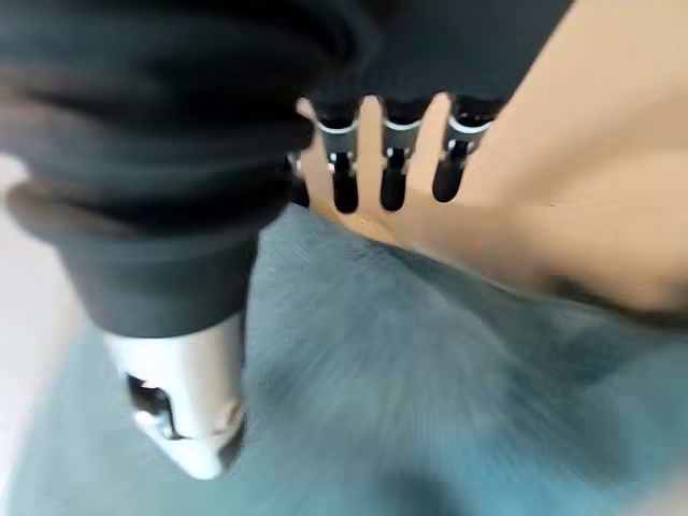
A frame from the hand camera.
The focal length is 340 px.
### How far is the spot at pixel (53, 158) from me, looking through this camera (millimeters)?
Seen from the camera, the spot at pixel (53, 158) lies at a depth of 47 millimetres.

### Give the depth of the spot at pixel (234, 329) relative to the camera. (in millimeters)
The scene depth at the spot at pixel (234, 329) is 78 millimetres.

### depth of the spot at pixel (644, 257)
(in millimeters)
The camera is separated from the spot at pixel (644, 257) by 155 millimetres.

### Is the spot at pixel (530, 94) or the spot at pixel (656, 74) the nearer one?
Between the spot at pixel (530, 94) and the spot at pixel (656, 74), the lens is nearest to the spot at pixel (656, 74).

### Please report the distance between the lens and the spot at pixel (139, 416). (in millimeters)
Along the camera's viewing axis, the spot at pixel (139, 416) is 82 millimetres out.

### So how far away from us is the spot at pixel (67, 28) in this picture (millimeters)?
The depth of the spot at pixel (67, 28) is 32 millimetres.

